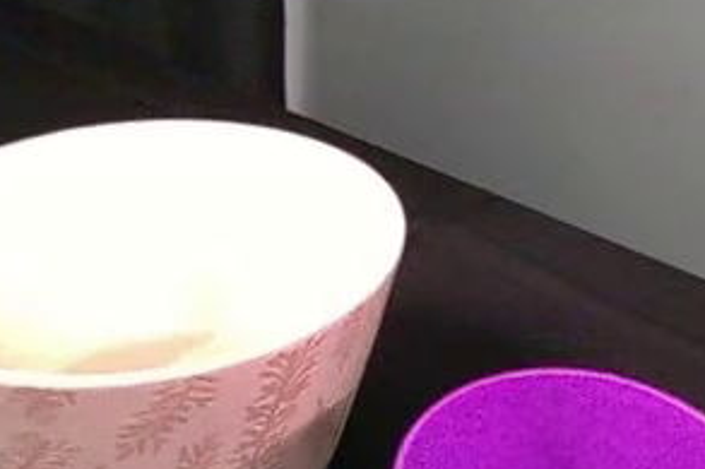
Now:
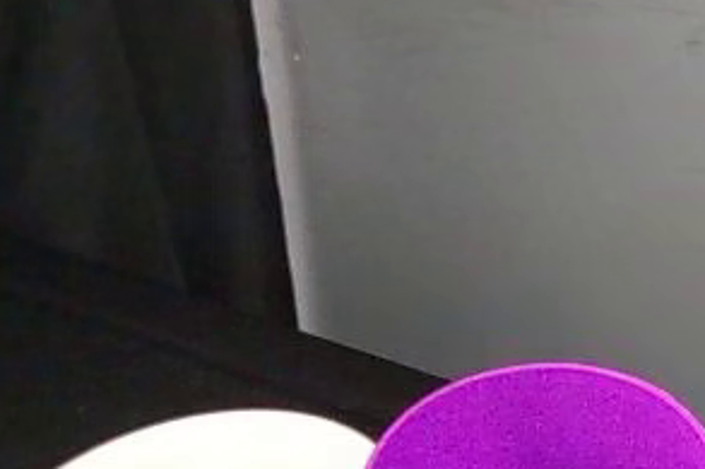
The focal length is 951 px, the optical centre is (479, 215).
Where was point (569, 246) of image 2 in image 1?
[581, 94]
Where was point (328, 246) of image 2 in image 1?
[327, 71]
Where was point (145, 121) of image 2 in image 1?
out of view
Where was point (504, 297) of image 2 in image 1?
[504, 143]
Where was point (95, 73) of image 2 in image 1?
out of view
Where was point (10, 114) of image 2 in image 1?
out of view
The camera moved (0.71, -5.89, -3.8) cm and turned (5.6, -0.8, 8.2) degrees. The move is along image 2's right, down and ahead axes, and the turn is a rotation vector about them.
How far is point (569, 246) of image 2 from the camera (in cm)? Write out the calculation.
Match in image 1: (581, 94)
Lens distortion: small
With the camera's turn undone = (581, 94) rotated by (-5.6, 0.8, -8.2) degrees = (582, 173)
Disparity in y = 173 - 246 = -73 px
Pixels from centre = 173 - 215 = -42 px
Depth = (focal length * move down - pixels from centre * move ahead) / disparity = (951 * (-5.89) - (-42) * (-3.8)) / (-73) = (-5601.39 - 159.6) / (-73) = -5760.99 / (-73) = 78.9 cm
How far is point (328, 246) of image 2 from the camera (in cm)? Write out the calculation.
Match in image 1: (327, 71)
Lens distortion: small
With the camera's turn undone = (327, 71) rotated by (-5.6, 0.8, -8.2) degrees = (330, 187)
Disparity in y = 187 - 246 = -59 px
Pixels from centre = 187 - 215 = -28 px
Depth = (focal length * move down - pixels from centre * move ahead) / disparity = (951 * (-5.89) - (-28) * (-3.8)) / (-59) = (-5601.39 - 106.4) / (-59) = -5707.79 / (-59) = 96.7 cm
